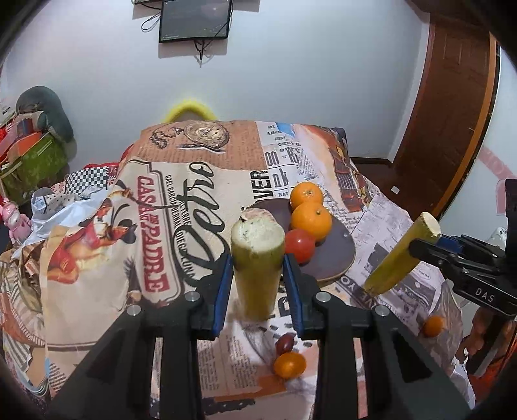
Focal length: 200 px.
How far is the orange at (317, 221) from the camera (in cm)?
30.7
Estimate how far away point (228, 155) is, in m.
0.476
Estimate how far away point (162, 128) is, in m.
0.462
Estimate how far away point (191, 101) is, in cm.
105.0
